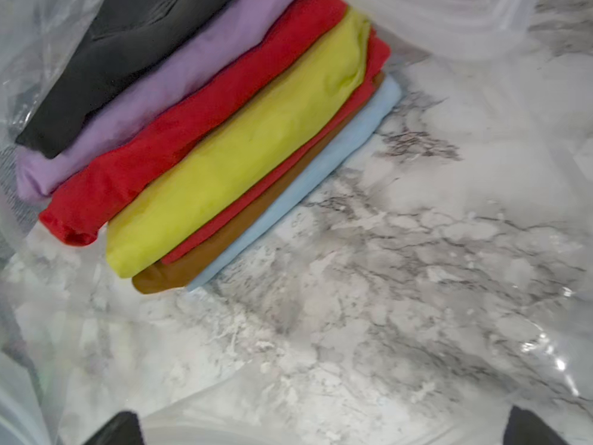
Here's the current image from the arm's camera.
Which is the more distant of point <276, 236> and point <160, 23>?
=> point <276, 236>
How far away does point <418, 317> sit from the point where this was shot? (in centimetres)
=> 26.6
Is point <199, 203> more distant from the camera than 10cm?
=> yes
